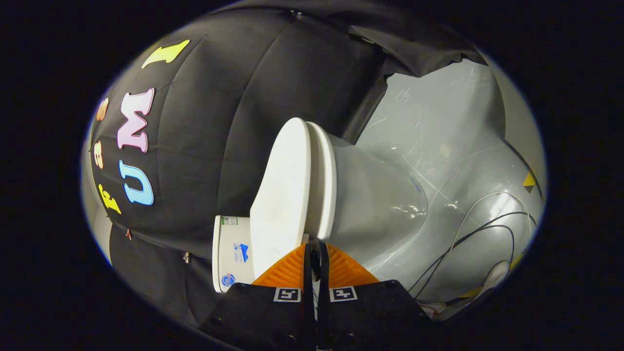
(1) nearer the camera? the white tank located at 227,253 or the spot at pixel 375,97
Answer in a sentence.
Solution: The white tank located at 227,253 is nearer the lens.
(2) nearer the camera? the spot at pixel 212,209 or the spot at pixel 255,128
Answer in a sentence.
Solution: The spot at pixel 255,128 is nearer the lens.
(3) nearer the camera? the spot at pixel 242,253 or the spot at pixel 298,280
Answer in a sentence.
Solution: The spot at pixel 298,280 is nearer the lens.
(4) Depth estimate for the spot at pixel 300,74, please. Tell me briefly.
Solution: 59.2 centimeters or so.
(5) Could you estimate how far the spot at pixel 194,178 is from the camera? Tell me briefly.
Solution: Somewhere near 66.2 centimeters.
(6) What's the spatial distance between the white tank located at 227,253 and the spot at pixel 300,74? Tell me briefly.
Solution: Roughly 91.7 centimeters in a straight line.
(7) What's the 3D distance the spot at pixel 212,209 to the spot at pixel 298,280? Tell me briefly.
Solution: Close to 98.8 centimeters.
